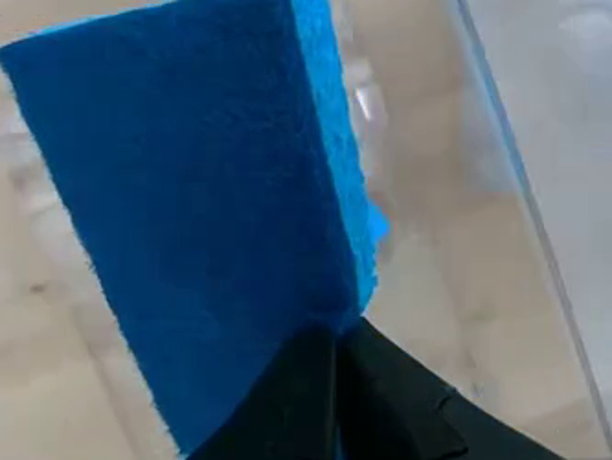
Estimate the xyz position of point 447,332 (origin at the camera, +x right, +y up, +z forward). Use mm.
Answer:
(58, -42, 251)

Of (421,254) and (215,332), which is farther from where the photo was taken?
(421,254)

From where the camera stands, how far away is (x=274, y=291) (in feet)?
0.329

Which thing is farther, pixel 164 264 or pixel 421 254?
pixel 421 254

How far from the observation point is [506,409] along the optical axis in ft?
0.841

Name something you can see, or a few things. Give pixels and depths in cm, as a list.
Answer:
- blue sponge (201, 229): 9.9 cm

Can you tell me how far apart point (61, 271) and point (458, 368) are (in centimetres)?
17.0

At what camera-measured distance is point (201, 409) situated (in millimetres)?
112

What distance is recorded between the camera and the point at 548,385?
25.6cm

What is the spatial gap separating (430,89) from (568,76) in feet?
0.180

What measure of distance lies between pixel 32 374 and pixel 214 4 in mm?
209

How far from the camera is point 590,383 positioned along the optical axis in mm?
257

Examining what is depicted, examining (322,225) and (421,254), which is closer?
(322,225)

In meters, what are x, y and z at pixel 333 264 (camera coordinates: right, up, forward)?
(0.004, -0.006, 0.097)

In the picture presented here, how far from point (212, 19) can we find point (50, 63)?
2.8 cm

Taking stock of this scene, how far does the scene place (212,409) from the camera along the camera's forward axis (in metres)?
0.112

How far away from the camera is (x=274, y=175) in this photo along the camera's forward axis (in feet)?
0.305

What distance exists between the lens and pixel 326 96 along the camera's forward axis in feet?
0.328
